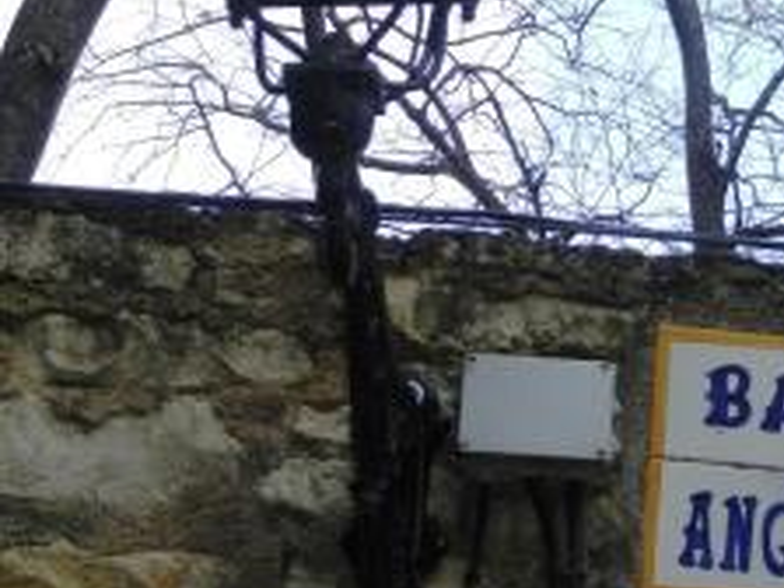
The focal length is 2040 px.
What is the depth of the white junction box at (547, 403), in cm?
234.8
